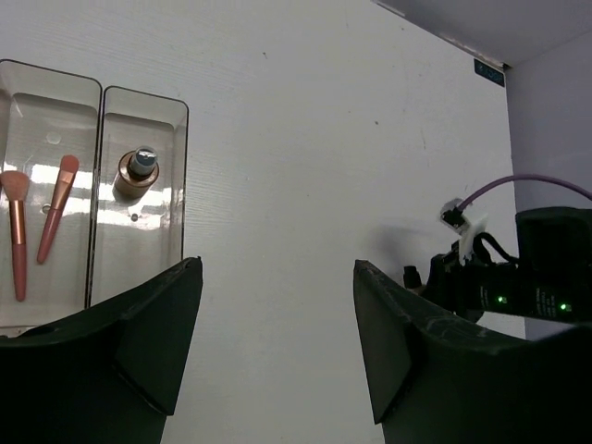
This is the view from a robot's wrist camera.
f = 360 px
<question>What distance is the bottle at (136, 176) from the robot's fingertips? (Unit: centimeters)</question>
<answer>23.3 centimeters</answer>
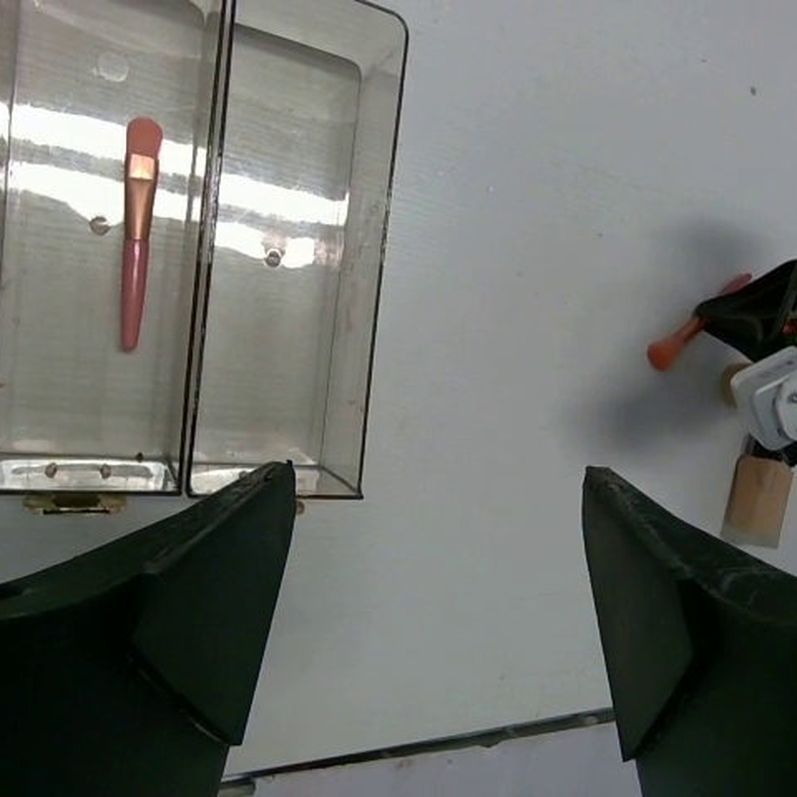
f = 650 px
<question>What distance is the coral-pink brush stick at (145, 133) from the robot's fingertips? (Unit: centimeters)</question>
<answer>25.1 centimeters</answer>
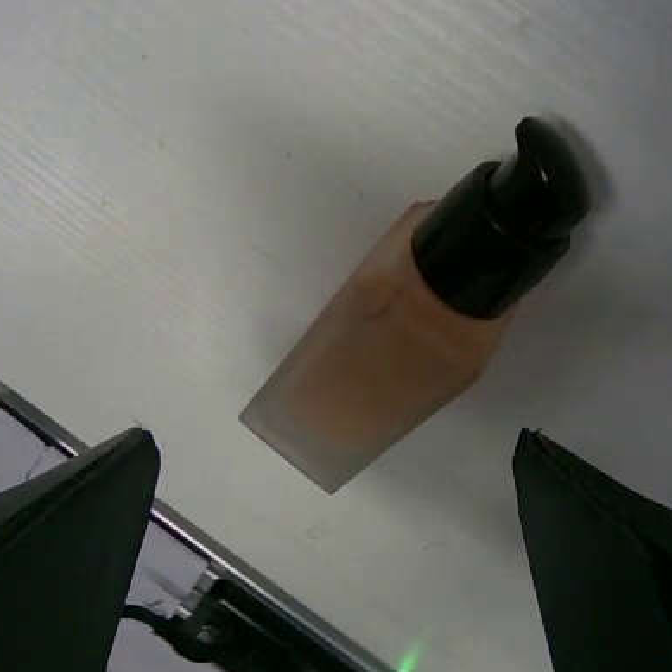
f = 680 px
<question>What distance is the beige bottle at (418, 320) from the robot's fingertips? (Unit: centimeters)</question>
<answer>3.7 centimeters</answer>
